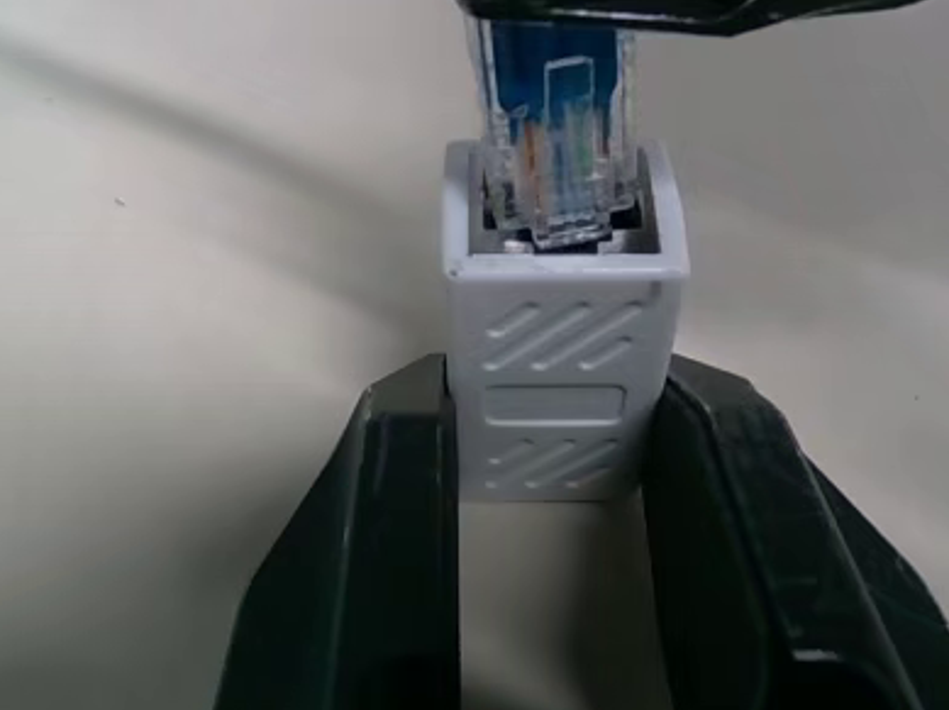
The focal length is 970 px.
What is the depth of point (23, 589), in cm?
9.5
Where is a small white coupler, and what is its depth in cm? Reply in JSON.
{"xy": [562, 359], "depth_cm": 8.4}
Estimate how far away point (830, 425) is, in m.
0.105
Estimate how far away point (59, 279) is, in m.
0.117
